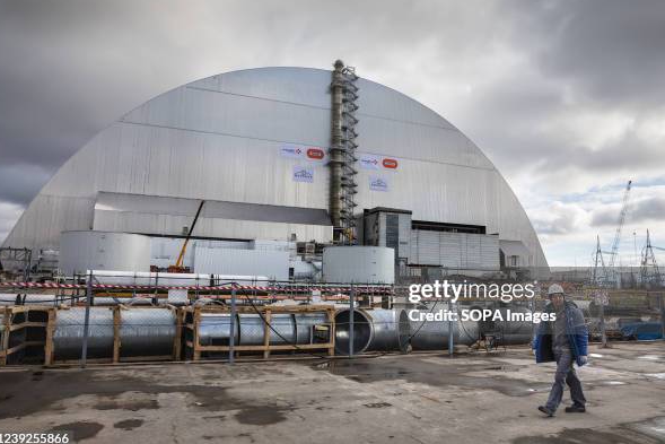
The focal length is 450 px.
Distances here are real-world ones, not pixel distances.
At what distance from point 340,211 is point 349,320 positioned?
27.9m

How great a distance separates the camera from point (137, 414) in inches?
234

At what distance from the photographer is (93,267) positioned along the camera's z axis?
24071 millimetres

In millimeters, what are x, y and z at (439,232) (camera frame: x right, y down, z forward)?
(9847, 928, 41484)

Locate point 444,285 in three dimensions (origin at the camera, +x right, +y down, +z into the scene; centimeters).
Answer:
(346, 196, 1399)

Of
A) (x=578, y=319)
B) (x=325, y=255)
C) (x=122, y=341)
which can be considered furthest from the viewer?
(x=325, y=255)

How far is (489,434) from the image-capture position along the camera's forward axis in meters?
5.43

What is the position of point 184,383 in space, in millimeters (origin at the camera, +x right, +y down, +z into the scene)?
(-2611, 2850, 7978)

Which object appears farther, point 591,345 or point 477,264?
point 477,264

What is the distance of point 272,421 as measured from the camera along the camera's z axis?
5730mm

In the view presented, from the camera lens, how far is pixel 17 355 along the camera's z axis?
10499 millimetres

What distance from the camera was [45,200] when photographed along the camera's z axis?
33347 mm

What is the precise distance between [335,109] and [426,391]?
36974mm

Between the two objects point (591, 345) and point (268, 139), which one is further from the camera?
point (268, 139)

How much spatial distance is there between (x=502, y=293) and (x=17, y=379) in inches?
755

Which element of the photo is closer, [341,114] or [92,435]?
[92,435]

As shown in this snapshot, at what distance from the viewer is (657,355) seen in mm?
13309

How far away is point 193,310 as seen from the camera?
11.1 m

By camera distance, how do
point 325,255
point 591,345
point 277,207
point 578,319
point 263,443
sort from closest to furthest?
1. point 263,443
2. point 578,319
3. point 591,345
4. point 325,255
5. point 277,207

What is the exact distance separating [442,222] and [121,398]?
1568 inches

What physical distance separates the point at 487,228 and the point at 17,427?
45289mm

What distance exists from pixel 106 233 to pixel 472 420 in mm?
23454

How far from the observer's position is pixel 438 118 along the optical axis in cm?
4709
